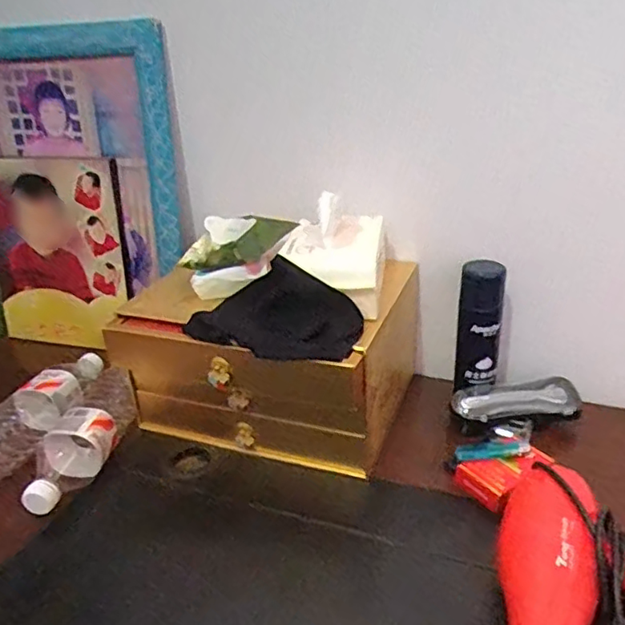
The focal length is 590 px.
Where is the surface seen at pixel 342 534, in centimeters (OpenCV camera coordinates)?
(2.9, 21.7, 57.6)

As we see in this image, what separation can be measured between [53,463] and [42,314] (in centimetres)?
39.4

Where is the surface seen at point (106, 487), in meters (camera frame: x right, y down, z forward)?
(-0.229, 0.195, 0.656)

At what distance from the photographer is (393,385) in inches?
27.73

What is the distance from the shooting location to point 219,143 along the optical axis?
2.831 ft

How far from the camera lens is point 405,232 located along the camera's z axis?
111.7cm

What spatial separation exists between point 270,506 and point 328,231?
293 millimetres

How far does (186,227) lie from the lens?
0.87 metres

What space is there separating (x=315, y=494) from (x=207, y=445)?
160 mm

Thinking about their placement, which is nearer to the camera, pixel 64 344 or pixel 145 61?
pixel 145 61

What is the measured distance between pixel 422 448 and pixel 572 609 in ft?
1.45

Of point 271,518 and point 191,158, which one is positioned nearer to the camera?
point 271,518

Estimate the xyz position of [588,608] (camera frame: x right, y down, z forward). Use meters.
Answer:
(0.203, 0.217, 0.433)

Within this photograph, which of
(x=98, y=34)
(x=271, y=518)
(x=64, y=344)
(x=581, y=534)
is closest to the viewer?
(x=581, y=534)

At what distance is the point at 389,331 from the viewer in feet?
2.19

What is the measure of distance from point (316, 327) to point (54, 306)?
56.9 centimetres

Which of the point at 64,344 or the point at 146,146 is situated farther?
the point at 64,344

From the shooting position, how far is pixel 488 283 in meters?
0.68

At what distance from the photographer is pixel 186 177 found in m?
0.84

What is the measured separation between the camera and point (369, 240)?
2.075 ft

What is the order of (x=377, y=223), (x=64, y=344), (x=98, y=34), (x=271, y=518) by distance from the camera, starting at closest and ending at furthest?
(x=271, y=518) → (x=377, y=223) → (x=98, y=34) → (x=64, y=344)

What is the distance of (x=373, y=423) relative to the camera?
63.8cm

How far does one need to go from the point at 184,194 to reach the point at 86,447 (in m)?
0.38
